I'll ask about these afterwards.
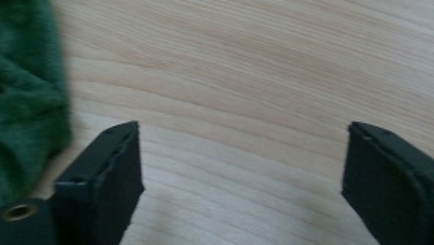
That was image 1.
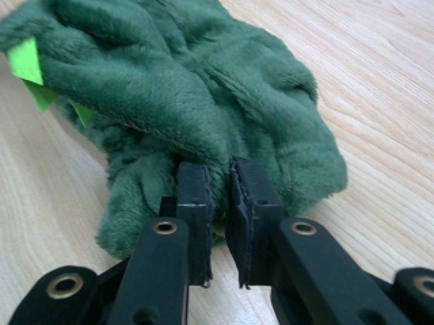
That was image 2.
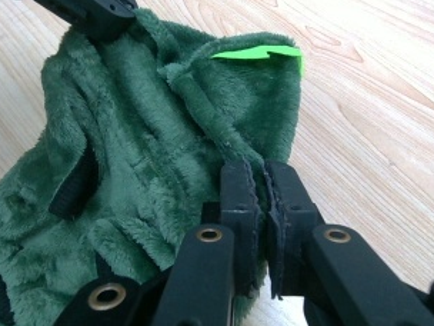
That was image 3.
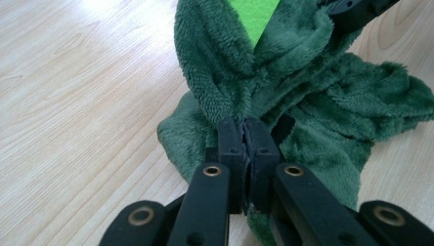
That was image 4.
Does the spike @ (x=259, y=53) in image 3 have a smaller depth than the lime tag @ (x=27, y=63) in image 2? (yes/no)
no

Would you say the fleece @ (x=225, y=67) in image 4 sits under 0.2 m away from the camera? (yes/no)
yes

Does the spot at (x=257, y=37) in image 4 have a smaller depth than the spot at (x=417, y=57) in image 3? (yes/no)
yes

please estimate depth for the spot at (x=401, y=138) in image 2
0.197 m

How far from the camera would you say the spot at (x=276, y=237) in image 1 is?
0.113 m

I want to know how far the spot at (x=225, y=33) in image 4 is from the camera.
0.097 m

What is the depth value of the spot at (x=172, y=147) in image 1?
0.131 m

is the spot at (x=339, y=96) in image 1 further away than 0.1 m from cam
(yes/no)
yes

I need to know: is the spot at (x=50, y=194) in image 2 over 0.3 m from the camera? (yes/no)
no

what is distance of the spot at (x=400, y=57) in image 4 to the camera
0.194 m

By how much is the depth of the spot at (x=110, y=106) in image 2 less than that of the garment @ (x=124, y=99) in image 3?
0.051 m

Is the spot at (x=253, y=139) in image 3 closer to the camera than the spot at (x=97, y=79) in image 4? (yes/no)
yes

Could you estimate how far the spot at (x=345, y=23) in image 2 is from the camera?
0.271 m

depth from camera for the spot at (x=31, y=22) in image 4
0.271 m

